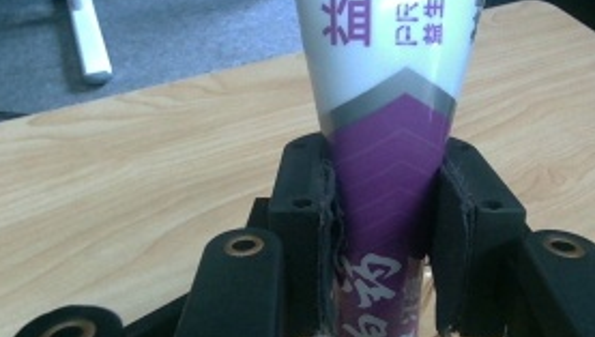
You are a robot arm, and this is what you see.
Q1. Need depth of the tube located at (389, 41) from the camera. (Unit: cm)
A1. 8.0 cm

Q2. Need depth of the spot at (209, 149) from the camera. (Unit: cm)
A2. 30.3 cm

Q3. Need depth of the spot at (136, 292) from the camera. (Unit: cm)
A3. 23.7 cm

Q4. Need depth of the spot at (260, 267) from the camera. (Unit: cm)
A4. 6.9 cm

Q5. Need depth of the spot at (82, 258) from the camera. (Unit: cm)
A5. 24.9 cm

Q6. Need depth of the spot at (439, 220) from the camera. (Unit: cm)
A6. 8.8 cm

